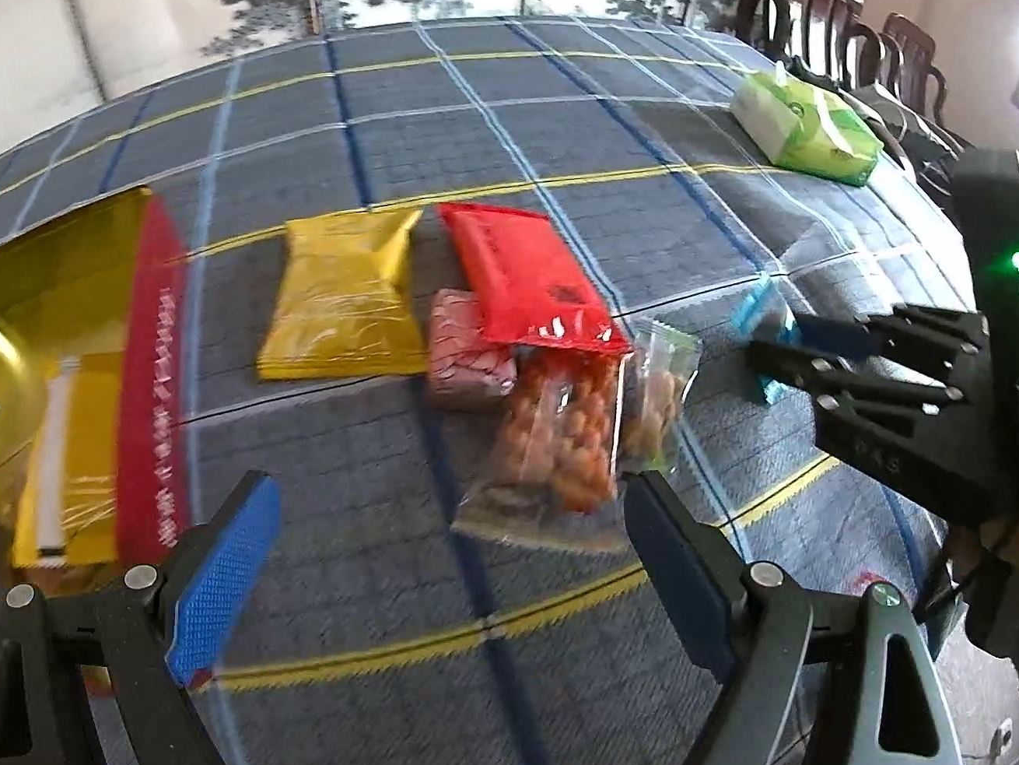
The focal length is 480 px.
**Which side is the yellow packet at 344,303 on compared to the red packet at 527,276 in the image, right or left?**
Left

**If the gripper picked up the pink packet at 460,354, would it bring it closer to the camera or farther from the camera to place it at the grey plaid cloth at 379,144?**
Farther

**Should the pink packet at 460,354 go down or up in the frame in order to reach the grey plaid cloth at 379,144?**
Up

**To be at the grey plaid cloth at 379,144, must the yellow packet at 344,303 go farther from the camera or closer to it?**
Farther

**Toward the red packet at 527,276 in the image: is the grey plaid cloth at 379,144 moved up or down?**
Down

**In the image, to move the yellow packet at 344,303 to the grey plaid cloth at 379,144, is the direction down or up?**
Up

